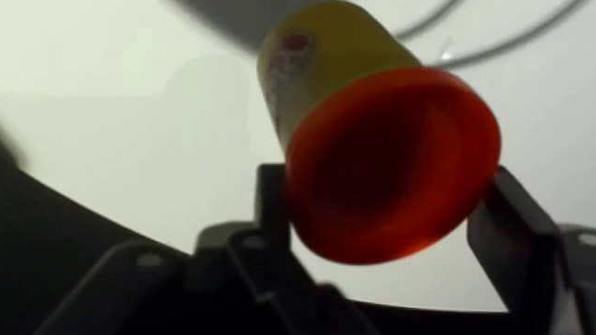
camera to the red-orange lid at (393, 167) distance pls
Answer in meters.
0.152
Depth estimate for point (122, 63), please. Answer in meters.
0.304
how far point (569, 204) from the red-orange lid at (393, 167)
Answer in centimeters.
32.2
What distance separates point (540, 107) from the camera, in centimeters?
37.9
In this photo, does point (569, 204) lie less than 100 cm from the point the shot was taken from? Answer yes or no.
Yes.
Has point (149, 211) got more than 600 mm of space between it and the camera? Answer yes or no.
No.
